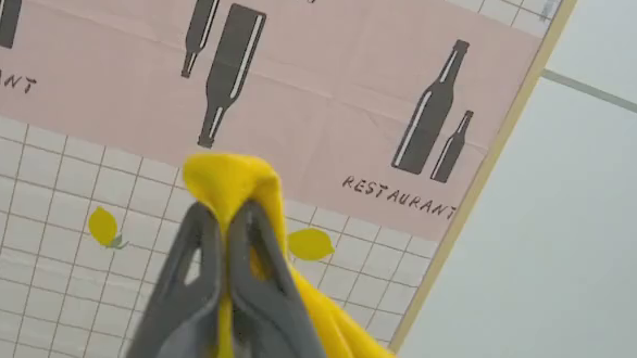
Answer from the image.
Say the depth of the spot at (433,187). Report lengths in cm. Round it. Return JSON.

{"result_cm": 80}

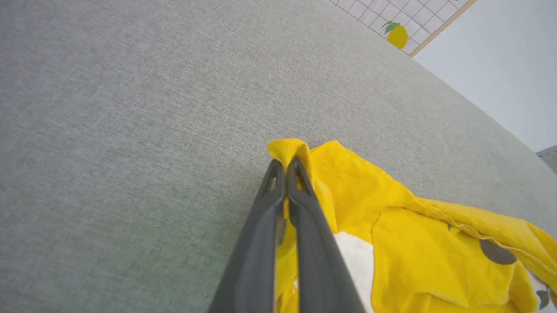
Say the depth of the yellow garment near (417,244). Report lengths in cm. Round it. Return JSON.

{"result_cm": 16}

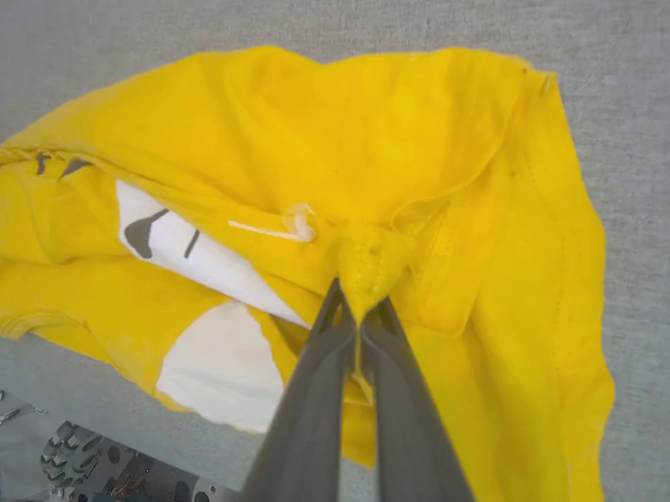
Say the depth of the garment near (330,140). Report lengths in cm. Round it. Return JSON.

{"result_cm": 12}

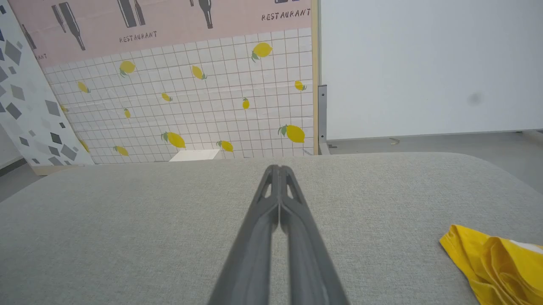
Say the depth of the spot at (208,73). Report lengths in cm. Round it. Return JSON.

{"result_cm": 87}

